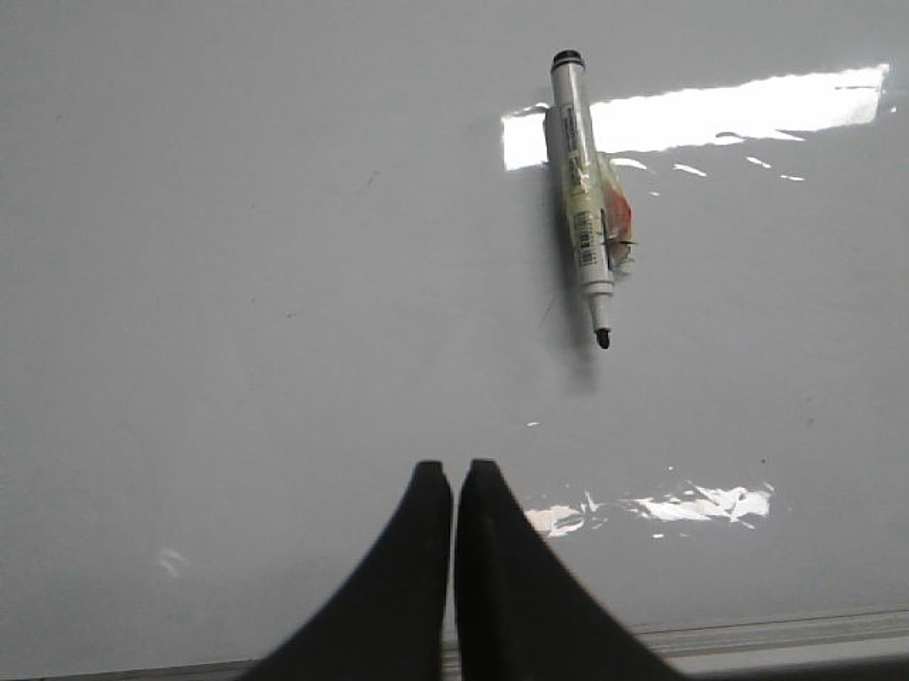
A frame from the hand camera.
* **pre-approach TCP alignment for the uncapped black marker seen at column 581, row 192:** Right 6cm and up 2cm
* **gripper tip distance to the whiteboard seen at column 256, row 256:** 22cm
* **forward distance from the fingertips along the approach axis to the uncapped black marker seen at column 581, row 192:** 19cm
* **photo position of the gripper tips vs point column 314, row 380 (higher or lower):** Lower
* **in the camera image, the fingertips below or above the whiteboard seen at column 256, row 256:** Below
